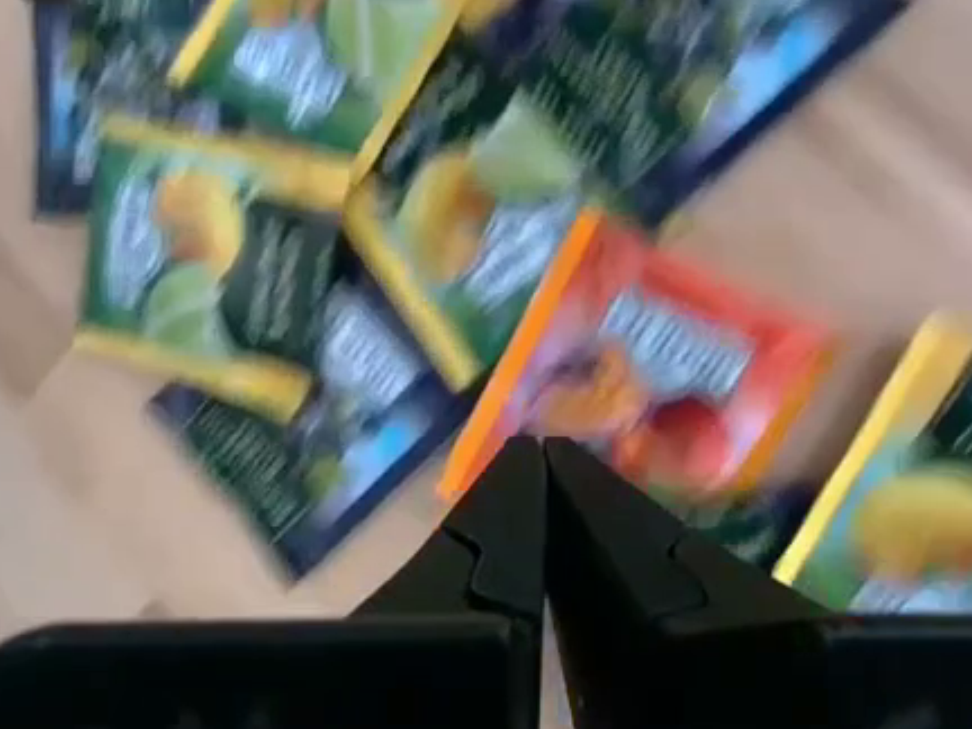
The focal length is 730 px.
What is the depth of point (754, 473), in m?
0.165
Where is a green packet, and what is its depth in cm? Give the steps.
Location: (210, 223)
Edges: (179, 377), (233, 142)
Size in pixels = sqrt((233 - 179)^2 + (377 - 142)^2) = 241 px
Physical size: about 6.4 cm
Depth = focal length * physical size / size in pixels = 730 * 6.4 / 241 = 19.4 cm
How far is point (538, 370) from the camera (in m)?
0.174
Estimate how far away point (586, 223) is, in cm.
16.8
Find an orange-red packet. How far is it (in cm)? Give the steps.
Location: (660, 370)
Edges: (509, 347), (755, 478)
Size in pixels = sqrt((755 - 509)^2 + (478 - 347)^2) = 279 px
Physical size: about 6.4 cm
Depth = focal length * physical size / size in pixels = 730 * 6.4 / 279 = 16.7 cm
